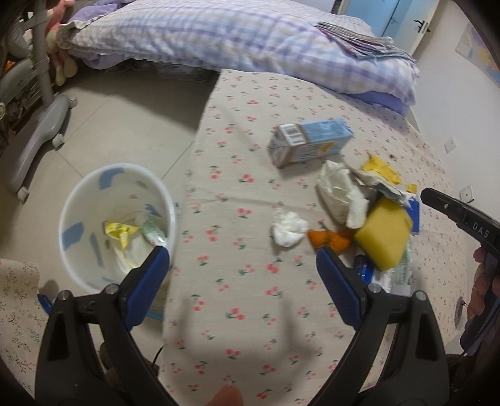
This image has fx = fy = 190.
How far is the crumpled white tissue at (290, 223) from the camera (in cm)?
20.0
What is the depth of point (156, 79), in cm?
78.3
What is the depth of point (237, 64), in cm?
40.8
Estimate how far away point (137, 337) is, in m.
0.36
